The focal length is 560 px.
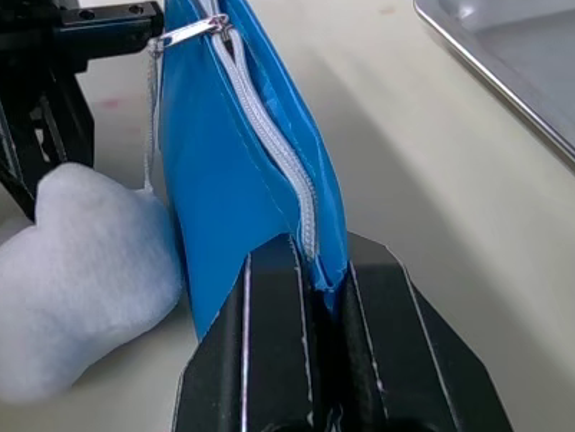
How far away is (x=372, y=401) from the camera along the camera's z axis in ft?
0.205

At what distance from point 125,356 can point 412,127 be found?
149 mm

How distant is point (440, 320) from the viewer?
71 mm

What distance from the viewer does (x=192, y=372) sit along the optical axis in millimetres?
67

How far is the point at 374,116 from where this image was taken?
25.0 cm

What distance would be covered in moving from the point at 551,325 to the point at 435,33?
0.186 meters

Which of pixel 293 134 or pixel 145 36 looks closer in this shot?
pixel 293 134

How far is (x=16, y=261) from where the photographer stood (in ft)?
0.491

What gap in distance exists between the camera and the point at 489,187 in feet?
0.700

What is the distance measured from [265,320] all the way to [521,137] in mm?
196

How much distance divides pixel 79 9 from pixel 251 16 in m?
0.107

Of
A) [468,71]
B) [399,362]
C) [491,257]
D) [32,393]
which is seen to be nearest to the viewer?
[399,362]

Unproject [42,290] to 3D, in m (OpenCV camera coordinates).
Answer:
(-0.066, 0.020, 0.147)

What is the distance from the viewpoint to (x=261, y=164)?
113 millimetres

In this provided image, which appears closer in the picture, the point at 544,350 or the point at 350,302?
the point at 350,302

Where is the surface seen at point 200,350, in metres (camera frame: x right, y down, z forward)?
(-0.011, 0.016, 0.069)

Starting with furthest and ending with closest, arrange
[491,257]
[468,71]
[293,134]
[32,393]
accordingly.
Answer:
[468,71] → [491,257] → [32,393] → [293,134]

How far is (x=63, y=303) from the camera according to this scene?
5.83 inches

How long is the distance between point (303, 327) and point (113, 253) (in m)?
0.100

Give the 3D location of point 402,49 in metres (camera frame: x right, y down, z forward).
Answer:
(0.058, -0.085, 0.292)

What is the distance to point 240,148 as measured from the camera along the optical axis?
0.126 meters

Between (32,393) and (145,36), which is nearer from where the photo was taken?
(32,393)
